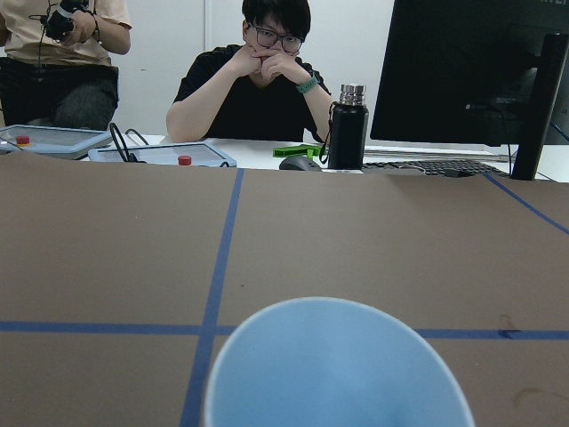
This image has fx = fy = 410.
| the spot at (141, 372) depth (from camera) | 9.6in |
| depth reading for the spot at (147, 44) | 87.7in |
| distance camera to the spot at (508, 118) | 31.2in |
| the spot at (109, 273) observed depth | 13.5in |
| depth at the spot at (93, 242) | 15.5in |
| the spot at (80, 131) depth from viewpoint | 44.8in |
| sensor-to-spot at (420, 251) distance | 16.3in |
